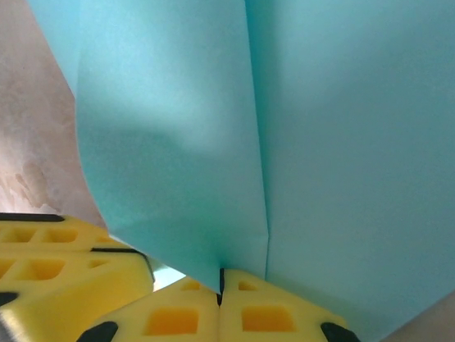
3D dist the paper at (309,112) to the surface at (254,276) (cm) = 4
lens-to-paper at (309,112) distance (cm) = 7
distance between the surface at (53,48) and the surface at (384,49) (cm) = 11
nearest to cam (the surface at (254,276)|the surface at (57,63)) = surface at (254,276)
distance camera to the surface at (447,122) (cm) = 5
